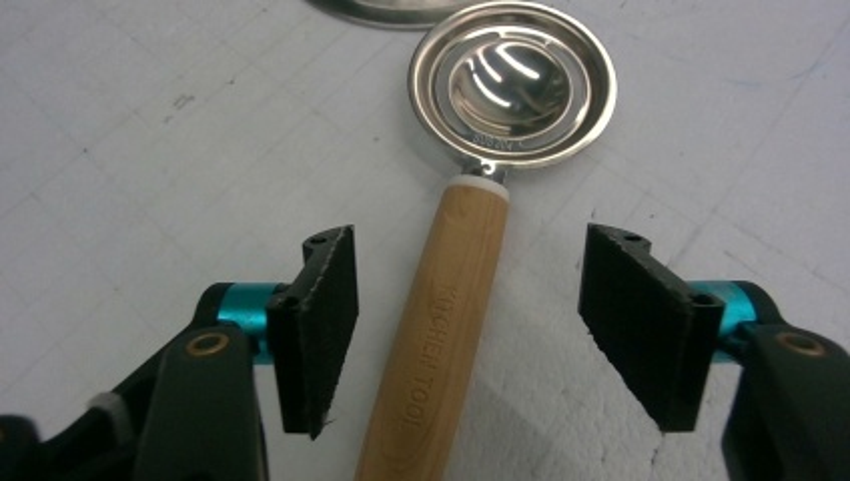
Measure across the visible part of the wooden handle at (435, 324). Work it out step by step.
Actual span ~ 2.2 cm
Edge pixels: (402, 315), (479, 337)
Apparent span = sqrt((479 - 402)**2 + (337 - 315)**2) = 80 px
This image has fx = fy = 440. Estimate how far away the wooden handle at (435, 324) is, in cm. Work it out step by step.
Depth = focal length * actual span / apparent span = 440 * 2.2 / 80 = 12.1 cm
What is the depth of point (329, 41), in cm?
18.3
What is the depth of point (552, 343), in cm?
13.2
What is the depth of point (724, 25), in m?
0.173
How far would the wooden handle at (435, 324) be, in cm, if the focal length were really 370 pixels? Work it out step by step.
Depth = focal length * actual span / apparent span = 370 * 2.2 / 80 = 10.2 cm
